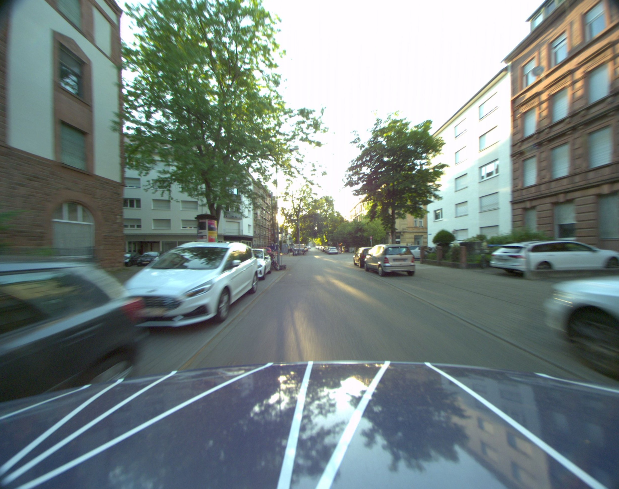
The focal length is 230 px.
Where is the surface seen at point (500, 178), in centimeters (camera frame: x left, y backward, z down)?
(-1553, -1851, -538)

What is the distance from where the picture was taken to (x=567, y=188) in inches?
535

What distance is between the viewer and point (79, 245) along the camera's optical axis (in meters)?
11.7

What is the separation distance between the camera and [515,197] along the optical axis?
17.1 m

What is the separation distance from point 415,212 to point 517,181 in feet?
28.5

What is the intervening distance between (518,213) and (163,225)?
128ft

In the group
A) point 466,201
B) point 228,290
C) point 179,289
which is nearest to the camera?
point 179,289

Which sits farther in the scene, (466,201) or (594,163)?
(466,201)

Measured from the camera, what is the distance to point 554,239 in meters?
14.5

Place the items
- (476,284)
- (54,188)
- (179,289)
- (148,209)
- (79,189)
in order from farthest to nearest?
1. (148,209)
2. (79,189)
3. (54,188)
4. (476,284)
5. (179,289)

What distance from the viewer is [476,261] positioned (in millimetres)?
14331

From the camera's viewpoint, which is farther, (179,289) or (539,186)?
(539,186)

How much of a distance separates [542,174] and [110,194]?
27.1 meters

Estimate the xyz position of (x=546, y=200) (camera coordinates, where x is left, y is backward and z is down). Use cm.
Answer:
(-1546, -1479, -283)

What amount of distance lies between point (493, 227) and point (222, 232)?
32457 mm

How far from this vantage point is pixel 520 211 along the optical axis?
54.6 feet

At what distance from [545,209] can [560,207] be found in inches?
27.7

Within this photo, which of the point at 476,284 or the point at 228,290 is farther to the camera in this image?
the point at 476,284

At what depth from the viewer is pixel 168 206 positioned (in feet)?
106

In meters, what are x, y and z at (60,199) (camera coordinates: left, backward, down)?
(11.49, -10.61, -2.06)

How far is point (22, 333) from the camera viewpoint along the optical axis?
1487 millimetres

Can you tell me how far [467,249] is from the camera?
15524 millimetres

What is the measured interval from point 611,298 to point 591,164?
1644 centimetres
